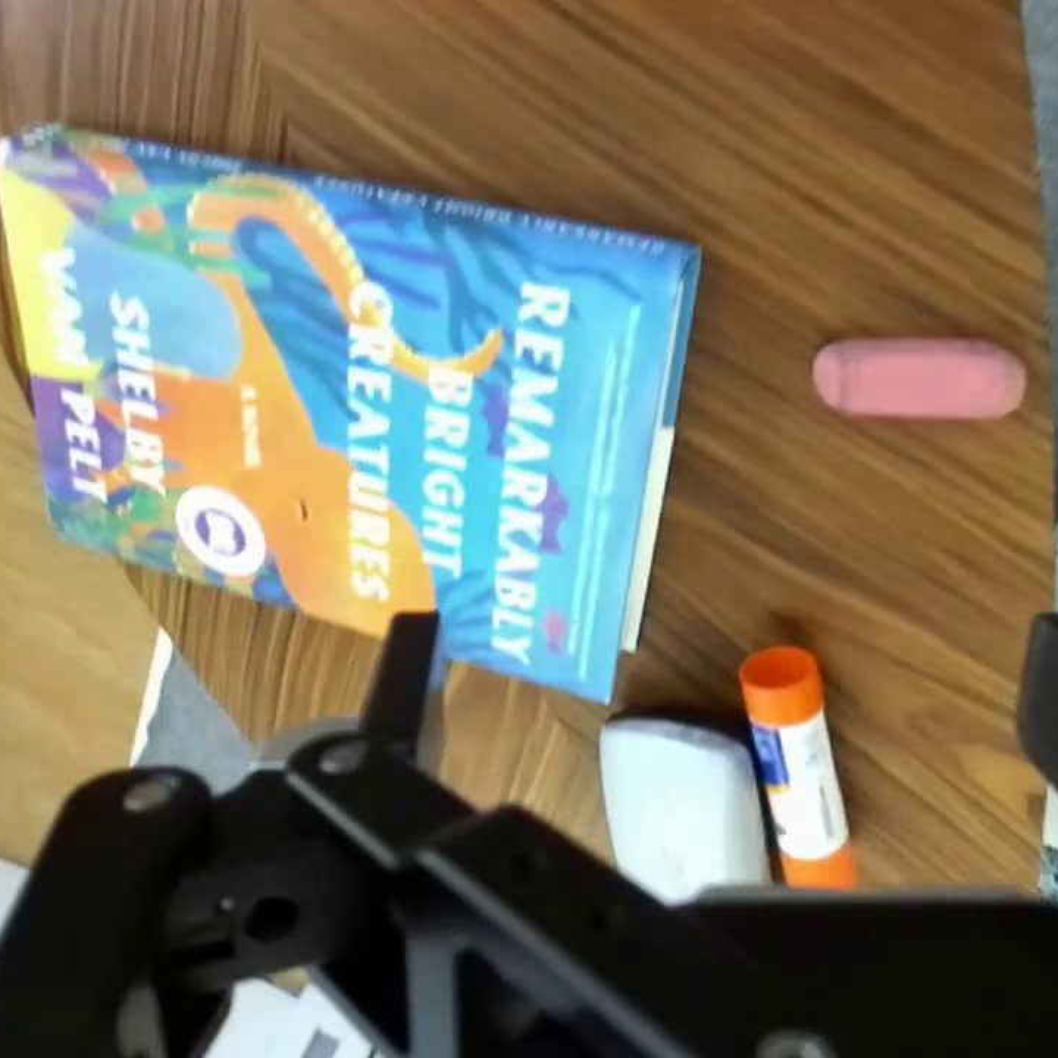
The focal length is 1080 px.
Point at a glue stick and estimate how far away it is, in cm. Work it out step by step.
Position in the image: (781, 681)
Edge pixels: (760, 778), (833, 763)
Apparent size = √((833 − 760)² + (778 − 763)²) = 75 px
True size ≈ 2.6 cm
Distance from the camera = focal length × true size ÷ apparent size = 1080 × 2.6 ÷ 75 = 37.4 cm
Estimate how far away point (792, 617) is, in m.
0.372
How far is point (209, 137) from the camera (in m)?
0.356
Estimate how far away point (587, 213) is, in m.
0.325
